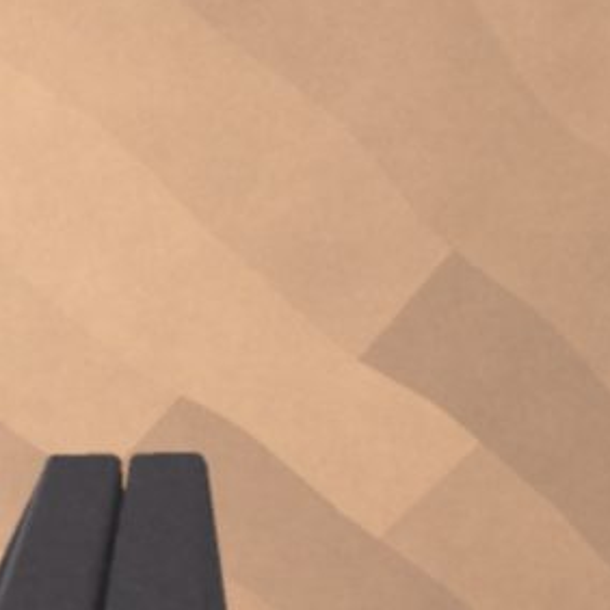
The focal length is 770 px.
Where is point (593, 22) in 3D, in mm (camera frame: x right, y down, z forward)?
(81, -79, 239)

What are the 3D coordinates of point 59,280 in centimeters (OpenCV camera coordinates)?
(-7.8, -0.8, 24.1)

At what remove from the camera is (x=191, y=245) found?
24.3 cm

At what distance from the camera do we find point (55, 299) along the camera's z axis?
0.797 ft

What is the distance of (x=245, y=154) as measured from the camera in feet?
0.780

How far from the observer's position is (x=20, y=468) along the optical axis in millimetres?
257

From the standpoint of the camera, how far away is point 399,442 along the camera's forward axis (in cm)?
26.8

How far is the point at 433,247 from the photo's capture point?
9.89 inches

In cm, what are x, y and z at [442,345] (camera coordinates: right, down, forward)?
(4.5, 1.4, 26.0)

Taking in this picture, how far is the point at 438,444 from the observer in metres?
0.270

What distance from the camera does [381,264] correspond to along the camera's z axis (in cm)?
25.1

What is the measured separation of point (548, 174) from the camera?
0.249 m
